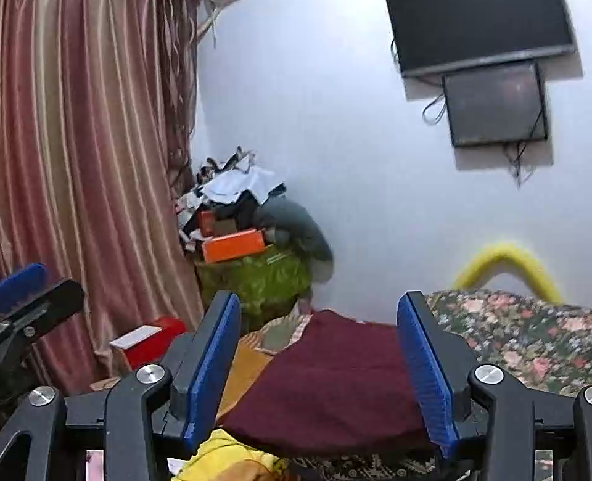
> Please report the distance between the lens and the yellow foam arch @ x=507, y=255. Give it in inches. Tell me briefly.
From the viewpoint of this photo, the yellow foam arch @ x=507, y=255 is 55.0 in away.
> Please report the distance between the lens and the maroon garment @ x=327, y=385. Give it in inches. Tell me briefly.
From the viewpoint of this photo, the maroon garment @ x=327, y=385 is 17.6 in away.
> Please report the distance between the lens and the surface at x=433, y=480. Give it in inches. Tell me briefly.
From the viewpoint of this photo, the surface at x=433, y=480 is 16.2 in away.
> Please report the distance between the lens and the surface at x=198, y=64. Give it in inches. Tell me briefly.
From the viewpoint of this photo, the surface at x=198, y=64 is 88.0 in away.
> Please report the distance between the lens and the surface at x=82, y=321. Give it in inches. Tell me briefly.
From the viewpoint of this photo, the surface at x=82, y=321 is 63.4 in away.
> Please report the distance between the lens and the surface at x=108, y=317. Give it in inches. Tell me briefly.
From the viewpoint of this photo, the surface at x=108, y=317 is 68.6 in away.
